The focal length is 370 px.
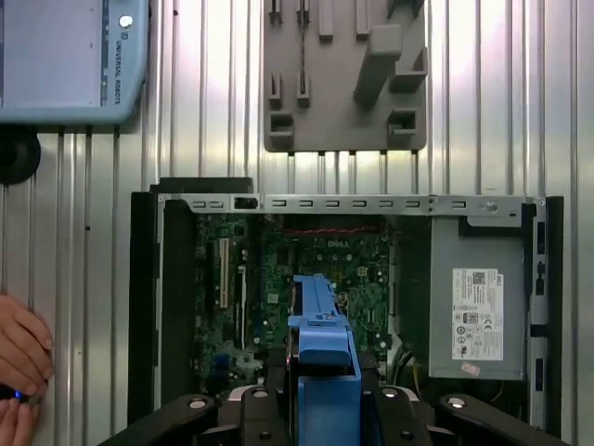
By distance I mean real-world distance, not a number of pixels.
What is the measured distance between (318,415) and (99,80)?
0.496 m

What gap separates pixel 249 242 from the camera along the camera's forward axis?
0.420 m

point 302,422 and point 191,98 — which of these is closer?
point 302,422

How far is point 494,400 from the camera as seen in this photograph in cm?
38.5

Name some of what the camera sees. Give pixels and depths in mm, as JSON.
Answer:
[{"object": "power supply", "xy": [477, 298], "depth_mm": 313}]

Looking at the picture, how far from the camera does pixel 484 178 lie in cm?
46.6

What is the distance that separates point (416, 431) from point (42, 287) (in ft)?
1.840

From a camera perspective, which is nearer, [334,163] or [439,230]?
[439,230]

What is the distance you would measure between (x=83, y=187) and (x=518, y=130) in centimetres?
58.2

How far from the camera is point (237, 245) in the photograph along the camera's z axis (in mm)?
465

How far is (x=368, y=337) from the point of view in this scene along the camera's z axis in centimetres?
45.8

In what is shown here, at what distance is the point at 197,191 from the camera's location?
0.328 m

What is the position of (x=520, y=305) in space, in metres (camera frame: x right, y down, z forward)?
(0.191, 0.065, 0.310)

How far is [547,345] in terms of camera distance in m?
0.299

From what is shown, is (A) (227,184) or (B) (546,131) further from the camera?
(B) (546,131)

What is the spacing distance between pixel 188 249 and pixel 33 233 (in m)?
0.256

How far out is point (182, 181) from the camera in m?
0.345

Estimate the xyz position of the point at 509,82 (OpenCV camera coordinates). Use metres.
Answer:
(0.275, -0.188, 0.468)
